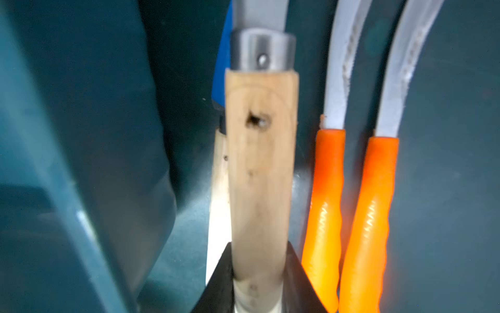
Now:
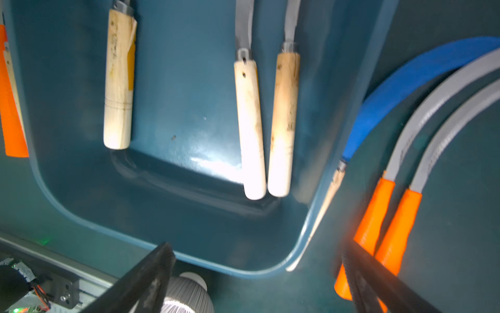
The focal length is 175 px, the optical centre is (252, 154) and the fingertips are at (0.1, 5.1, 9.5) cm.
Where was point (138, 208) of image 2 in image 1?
out of view
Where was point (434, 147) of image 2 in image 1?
[405, 42]
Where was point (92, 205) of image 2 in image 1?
out of view
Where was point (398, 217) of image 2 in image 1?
[365, 199]
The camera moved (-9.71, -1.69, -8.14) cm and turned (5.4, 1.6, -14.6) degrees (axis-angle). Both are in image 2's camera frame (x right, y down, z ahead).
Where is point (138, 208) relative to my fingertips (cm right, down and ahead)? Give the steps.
In image 1: out of view, so can't triangulate
Depth ≈ 18.3 cm
Right of the camera ≈ -12.0 cm
Down from the camera ≈ 5.3 cm
From the fingertips = (right, down, depth) − fingertips = (-12.0, 5.3, 18.3) − (0.1, 5.1, 9.5) = (-12.1, 0.2, 8.8) cm
If I closed now, would that point be between the fingertips? no
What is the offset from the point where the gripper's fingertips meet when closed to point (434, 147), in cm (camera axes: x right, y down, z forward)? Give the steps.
In image 1: (405, 42)
Lens distortion: small
Corrected for the turn = (405, 42) rotated by (-5.4, -1.6, 14.6) degrees = (410, 104)
Disparity in y = 104 − 147 = -43 px
Pixels from centre = 104 − 154 = -50 px
Depth = (focal length × move down − pixels from centre × move ahead) ÷ disparity = (175 × (-1.69) − (-50) × (-8.14)) ÷ (-43) = (-295.75 − 407) ÷ (-43) = -702.75 ÷ (-43) = 16.3 cm
Right of the camera = (x − centre x) × depth ÷ focal length = (434 − 252) × 16.3 ÷ 175 = 17.0 cm
Down from the camera = (y − centre y) × depth ÷ focal length = (147 − 154) × 16.3 ÷ 175 = -0.7 cm
From the fingertips = (right, down, depth) − fingertips = (17.0, -0.7, 16.3) − (0.1, 5.1, 9.5) = (16.9, -5.8, 6.8) cm
If I closed now, would that point be between the fingertips? no
